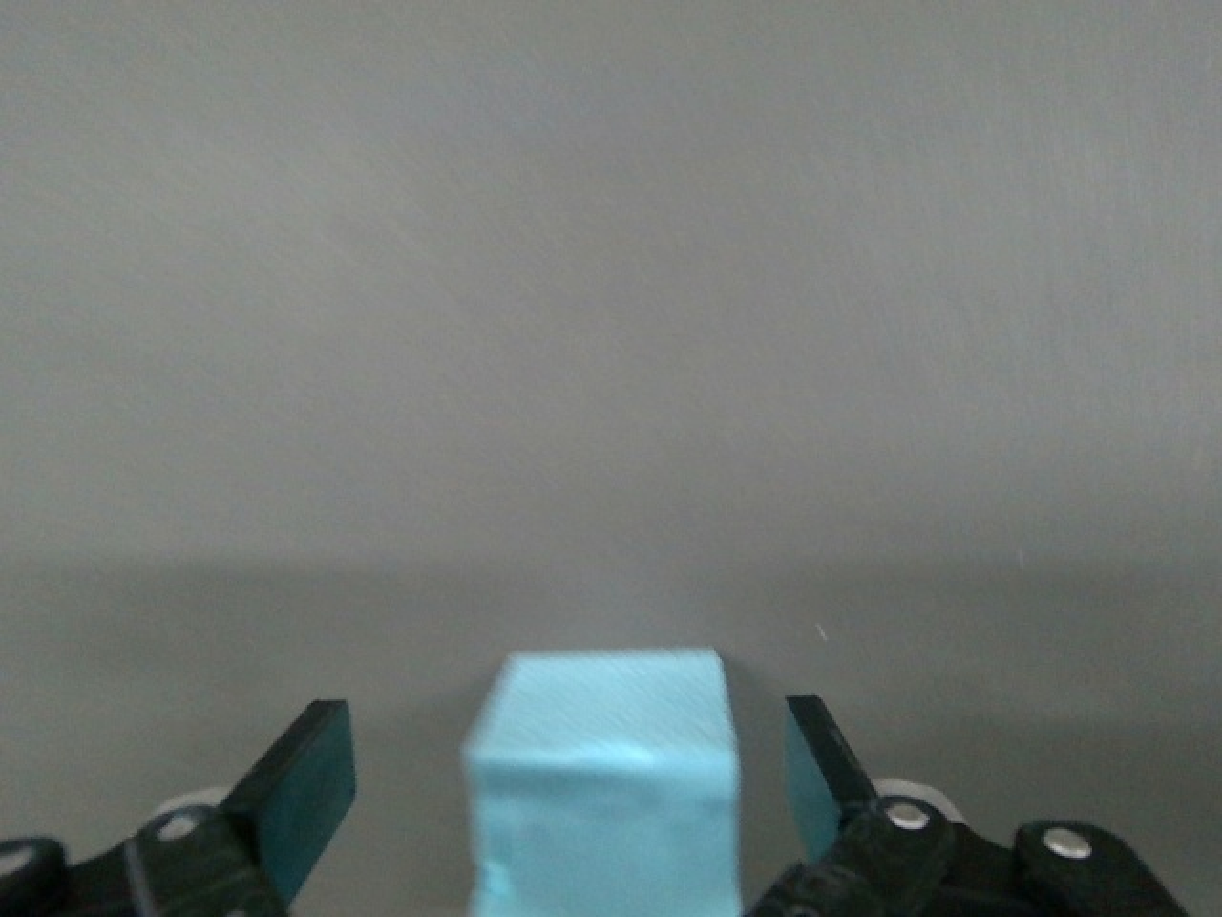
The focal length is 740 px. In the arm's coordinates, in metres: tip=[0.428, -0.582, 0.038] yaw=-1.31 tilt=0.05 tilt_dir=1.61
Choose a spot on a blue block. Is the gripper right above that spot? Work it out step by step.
Blue block: pixel (602, 791)
Spot straight below the gripper: (570, 746)
Offset right in the image ≈ 0.007 m
Offset up in the image ≈ -0.007 m
Image right, in the arm's axes = (cos(yaw), sin(yaw)) = (cos(-1.31), sin(-1.31)) = (0.258, -0.966)
Image up, in the arm's axes = (-sin(yaw), cos(yaw)) = (0.966, 0.258)
Move = offset right × image right + offset up × image up = 0.007 × (0.258, -0.966) + (-0.007) × (0.966, 0.258) = (-0.005, -0.009) m
Target = tip + move = (0.428, -0.582) + (-0.005, -0.009) = (0.423, -0.591) m
Length of the move = √((-0.005)² + (-0.009)²) = 0.010 m
Lined up (within 0.02 m)? 0.010 < 0.02, so yes
